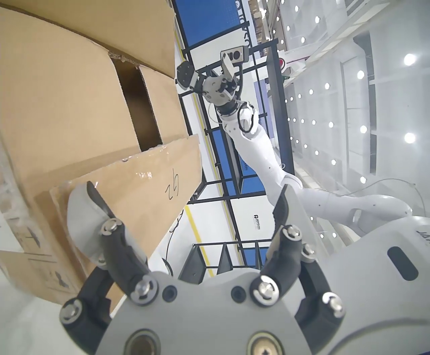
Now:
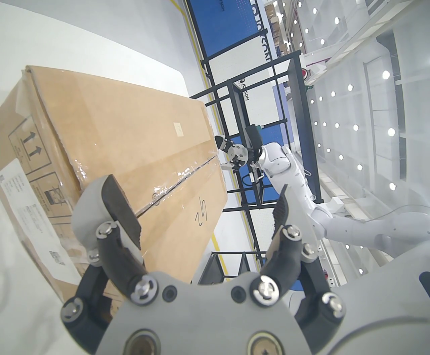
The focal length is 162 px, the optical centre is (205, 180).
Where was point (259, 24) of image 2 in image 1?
[242, 18]
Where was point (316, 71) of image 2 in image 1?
[296, 69]
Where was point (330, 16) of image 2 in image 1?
[311, 15]
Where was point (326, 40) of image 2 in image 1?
[306, 39]
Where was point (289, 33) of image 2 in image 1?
[272, 30]
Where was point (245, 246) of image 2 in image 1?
[226, 237]
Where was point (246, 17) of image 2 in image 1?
[228, 9]
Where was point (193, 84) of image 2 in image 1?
hidden
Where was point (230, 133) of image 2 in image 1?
[212, 127]
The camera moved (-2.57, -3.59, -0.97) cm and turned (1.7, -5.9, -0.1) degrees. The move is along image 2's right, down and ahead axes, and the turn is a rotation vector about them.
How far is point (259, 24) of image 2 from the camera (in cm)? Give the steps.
Match in image 1: (242, 18)
Lens distortion: too large to triangulate
Depth: about 231.7 cm
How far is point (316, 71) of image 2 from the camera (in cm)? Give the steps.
Match in image 1: (296, 69)
Lens distortion: too large to triangulate
Depth: about 419.0 cm
